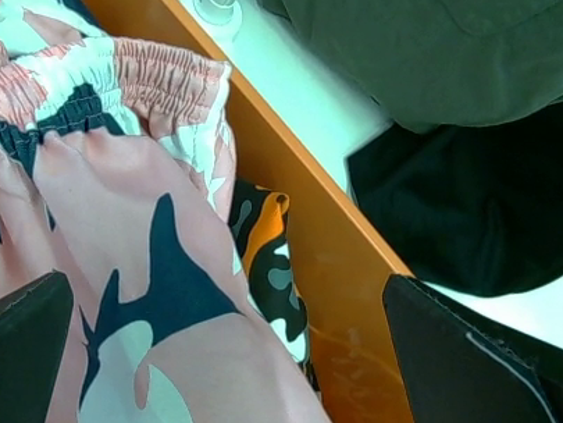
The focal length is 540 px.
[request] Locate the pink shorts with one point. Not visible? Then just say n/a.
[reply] (70, 156)
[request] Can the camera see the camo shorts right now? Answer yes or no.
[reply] yes
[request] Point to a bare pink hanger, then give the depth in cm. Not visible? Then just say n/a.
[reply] n/a
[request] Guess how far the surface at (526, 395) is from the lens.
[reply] It's 8.2 cm away.
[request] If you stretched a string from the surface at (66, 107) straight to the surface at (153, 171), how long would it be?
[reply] approx 3.6 cm
